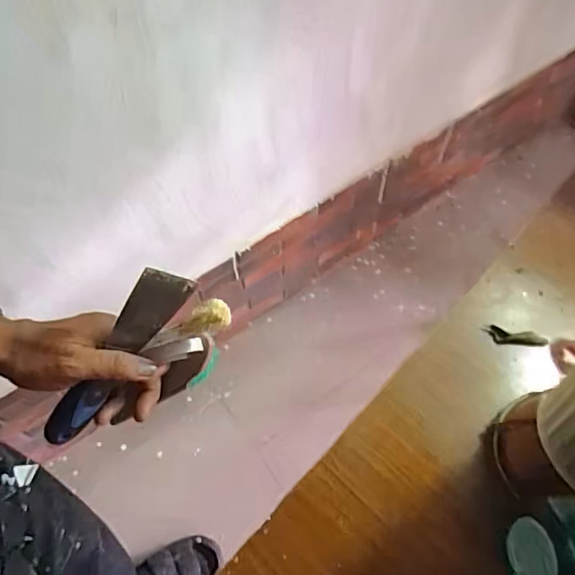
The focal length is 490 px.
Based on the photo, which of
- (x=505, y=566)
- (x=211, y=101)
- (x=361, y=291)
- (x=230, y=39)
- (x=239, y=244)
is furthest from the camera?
(x=361, y=291)

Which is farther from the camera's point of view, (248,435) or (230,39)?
(248,435)

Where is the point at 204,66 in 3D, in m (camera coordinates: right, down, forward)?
(-0.127, -0.341, 0.754)

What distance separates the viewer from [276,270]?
130.9 centimetres

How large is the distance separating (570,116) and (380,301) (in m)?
1.04

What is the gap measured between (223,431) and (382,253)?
72.5 centimetres

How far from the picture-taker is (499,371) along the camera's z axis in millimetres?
655

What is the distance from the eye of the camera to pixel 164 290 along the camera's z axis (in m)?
0.38

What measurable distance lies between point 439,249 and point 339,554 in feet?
3.61

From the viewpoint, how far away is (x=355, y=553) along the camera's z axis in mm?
561

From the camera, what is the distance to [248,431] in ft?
4.33

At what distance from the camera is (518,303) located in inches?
27.71

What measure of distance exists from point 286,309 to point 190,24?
91.9cm

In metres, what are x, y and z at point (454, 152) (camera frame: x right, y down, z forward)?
(0.514, -0.416, 1.506)

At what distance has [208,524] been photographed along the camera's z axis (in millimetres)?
1232

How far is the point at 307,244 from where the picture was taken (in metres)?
1.30

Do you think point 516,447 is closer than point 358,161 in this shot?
Yes

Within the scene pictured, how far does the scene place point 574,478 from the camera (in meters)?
0.44

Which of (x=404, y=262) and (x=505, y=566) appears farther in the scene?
(x=404, y=262)

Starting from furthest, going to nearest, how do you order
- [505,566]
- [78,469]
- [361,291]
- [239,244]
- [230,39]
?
[361,291]
[78,469]
[239,244]
[230,39]
[505,566]

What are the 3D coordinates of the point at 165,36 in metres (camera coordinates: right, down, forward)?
(-0.174, -0.358, 0.698)

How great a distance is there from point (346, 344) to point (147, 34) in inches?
38.15

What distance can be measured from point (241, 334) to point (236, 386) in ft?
0.56
